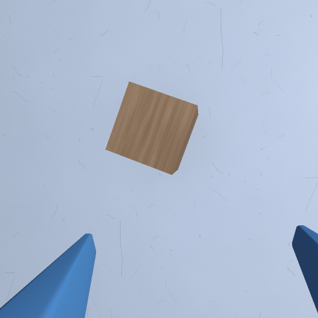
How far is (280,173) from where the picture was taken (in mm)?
202

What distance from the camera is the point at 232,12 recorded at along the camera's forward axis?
0.667ft

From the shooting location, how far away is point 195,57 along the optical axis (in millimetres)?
209

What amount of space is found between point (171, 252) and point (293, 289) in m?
0.10

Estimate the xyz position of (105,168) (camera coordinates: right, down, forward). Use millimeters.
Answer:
(-44, 8, 223)

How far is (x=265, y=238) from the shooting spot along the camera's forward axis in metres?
0.20

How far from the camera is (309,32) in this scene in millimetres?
195

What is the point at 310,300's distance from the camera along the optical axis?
0.662 feet

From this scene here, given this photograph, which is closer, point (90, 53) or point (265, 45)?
point (265, 45)

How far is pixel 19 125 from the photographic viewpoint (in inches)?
9.19

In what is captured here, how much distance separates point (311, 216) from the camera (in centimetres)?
20.0

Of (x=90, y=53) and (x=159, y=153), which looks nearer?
(x=159, y=153)

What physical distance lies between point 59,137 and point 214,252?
158 mm

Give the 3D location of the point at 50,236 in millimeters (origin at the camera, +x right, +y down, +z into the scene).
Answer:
(-92, 66, 233)

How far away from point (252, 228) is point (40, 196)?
176mm

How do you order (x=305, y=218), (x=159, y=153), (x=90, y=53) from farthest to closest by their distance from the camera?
(x=90, y=53) → (x=305, y=218) → (x=159, y=153)

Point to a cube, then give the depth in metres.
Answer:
(152, 127), 0.170 metres

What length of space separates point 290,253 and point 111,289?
0.480 ft
